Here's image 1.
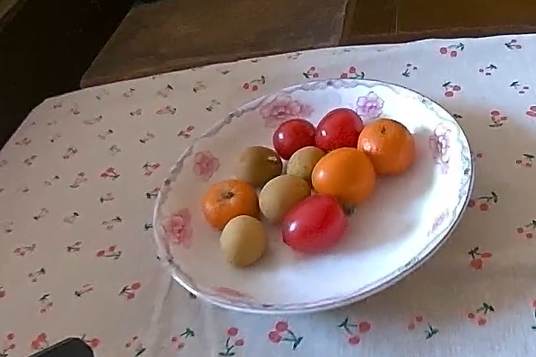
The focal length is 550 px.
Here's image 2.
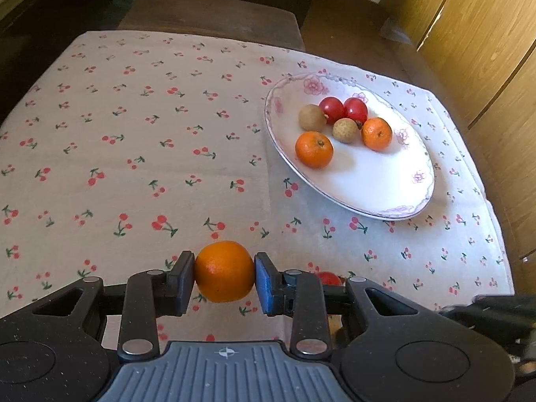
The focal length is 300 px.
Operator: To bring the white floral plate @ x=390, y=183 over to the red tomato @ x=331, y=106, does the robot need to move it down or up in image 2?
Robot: Up
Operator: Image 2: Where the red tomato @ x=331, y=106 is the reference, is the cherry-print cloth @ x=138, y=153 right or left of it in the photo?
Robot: Left
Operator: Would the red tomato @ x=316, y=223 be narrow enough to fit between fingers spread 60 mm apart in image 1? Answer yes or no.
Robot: Yes
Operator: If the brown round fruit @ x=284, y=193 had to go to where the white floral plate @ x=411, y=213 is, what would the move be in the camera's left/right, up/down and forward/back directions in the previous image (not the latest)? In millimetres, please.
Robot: 72 mm right, 12 mm down, 5 mm back
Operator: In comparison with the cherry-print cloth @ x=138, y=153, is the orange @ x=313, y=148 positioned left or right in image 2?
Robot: Right
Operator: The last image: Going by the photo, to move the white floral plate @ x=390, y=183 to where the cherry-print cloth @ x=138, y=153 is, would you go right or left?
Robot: Left
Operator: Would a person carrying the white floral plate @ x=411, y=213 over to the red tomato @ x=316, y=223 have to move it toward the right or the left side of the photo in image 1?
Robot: Left
